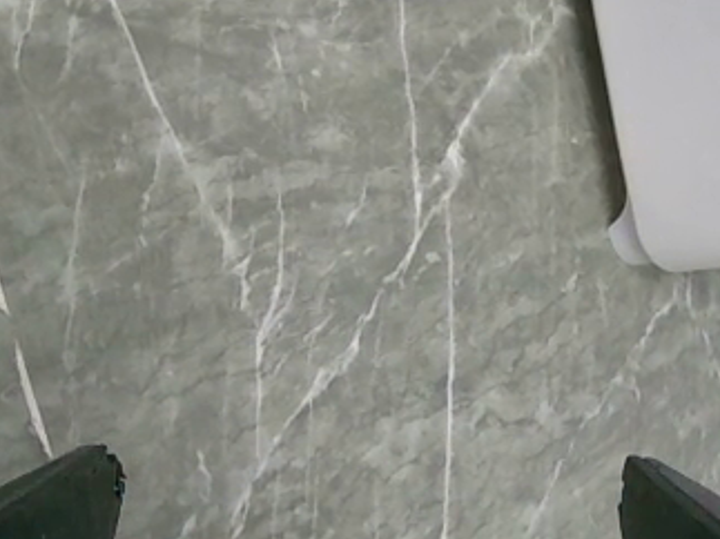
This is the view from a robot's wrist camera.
<question>Is the distance from the camera to point 112,183 greater than the distance to point 545,47? Yes or no?</question>
<answer>no</answer>
<question>Tell me if point 458,357 is farther away than point 23,136. Yes or no?</question>
<answer>yes</answer>
<question>Would you say point 580,457 sits under 20 cm away from the camera? Yes or no?</question>
<answer>no</answer>
<question>What's the depth to point 571,143?</question>
<answer>50.7 cm, roughly.</answer>
<question>Say the depth of point 192,141.</question>
<answer>I'd say 35.2 cm.</answer>
